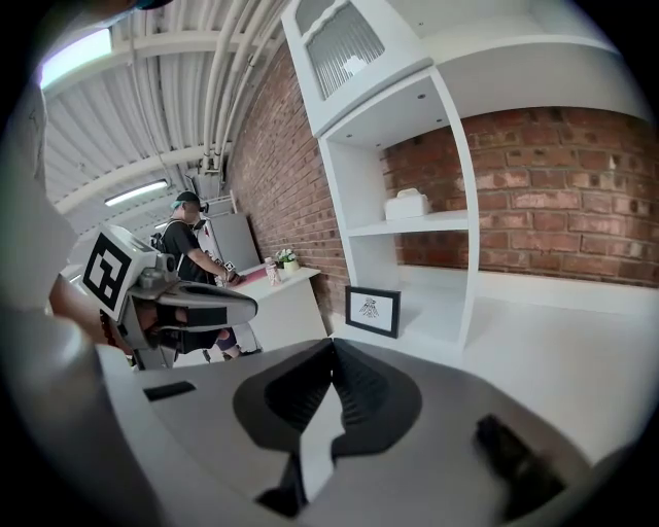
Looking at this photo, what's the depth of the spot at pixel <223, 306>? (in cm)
Somewhere near 13.5 centimeters.
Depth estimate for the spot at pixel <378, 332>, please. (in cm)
About 36.6 centimeters from the camera.
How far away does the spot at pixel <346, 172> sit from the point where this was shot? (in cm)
Its depth is about 36.4 centimeters.
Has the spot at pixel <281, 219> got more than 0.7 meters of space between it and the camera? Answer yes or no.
Yes.
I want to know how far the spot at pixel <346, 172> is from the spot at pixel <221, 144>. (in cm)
The distance is about 250.2 centimeters.
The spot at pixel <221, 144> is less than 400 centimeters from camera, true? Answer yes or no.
Yes.
